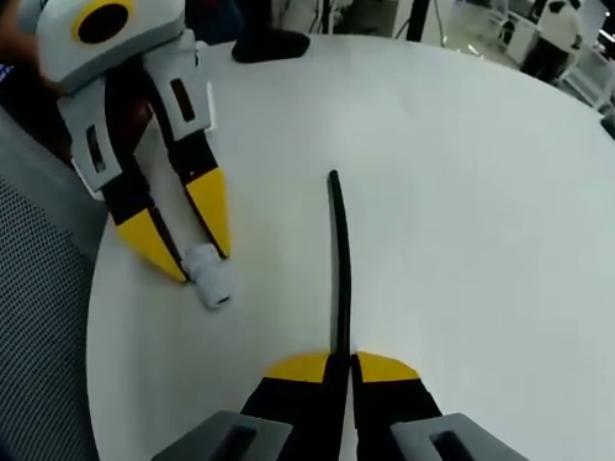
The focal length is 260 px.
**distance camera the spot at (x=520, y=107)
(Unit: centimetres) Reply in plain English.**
Seen from the camera, the spot at (x=520, y=107) lies at a depth of 24.5 centimeters.

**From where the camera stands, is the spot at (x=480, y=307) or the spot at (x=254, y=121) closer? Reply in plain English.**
Out of the spot at (x=480, y=307) and the spot at (x=254, y=121), closest to the camera is the spot at (x=480, y=307).

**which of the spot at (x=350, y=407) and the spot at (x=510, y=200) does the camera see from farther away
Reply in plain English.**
Comparing the spot at (x=510, y=200) and the spot at (x=350, y=407), the more distant object is the spot at (x=510, y=200).

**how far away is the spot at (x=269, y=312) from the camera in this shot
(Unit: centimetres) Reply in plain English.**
Relative to the camera, the spot at (x=269, y=312) sits at a depth of 13.2 centimeters.

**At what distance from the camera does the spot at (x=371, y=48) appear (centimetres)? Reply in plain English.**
Relative to the camera, the spot at (x=371, y=48) sits at a depth of 29.5 centimeters.

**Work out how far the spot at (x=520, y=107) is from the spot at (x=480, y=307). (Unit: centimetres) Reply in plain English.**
The actual distance between the spot at (x=520, y=107) and the spot at (x=480, y=307) is close to 31.7 centimeters.

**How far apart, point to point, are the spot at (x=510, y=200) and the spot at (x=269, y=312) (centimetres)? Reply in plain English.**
In the real scene, the spot at (x=510, y=200) and the spot at (x=269, y=312) are separated by 20.1 centimeters, point to point.

